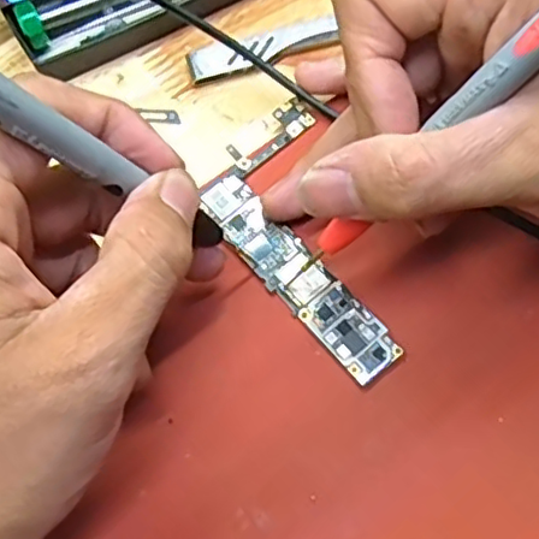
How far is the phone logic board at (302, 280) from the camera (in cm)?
23.8
